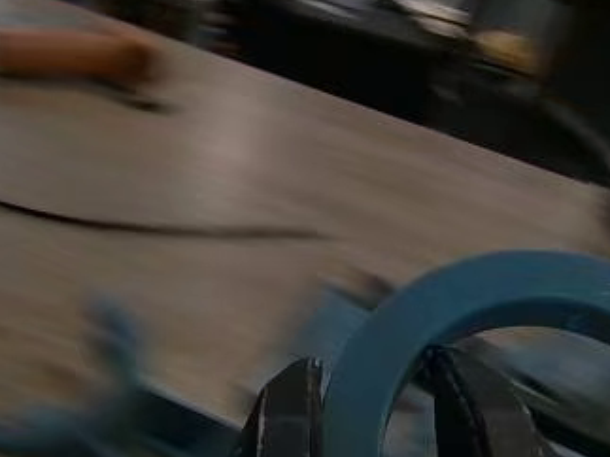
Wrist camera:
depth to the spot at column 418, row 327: 0.106 metres
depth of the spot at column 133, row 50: 0.565 metres
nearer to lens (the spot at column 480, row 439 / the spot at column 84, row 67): The spot at column 480, row 439
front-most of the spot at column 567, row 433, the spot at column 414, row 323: The spot at column 414, row 323
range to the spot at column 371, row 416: 0.098 metres
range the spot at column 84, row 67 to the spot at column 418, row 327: 0.496 metres
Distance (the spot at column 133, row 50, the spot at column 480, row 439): 0.526 metres
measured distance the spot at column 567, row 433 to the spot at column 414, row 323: 0.233 metres
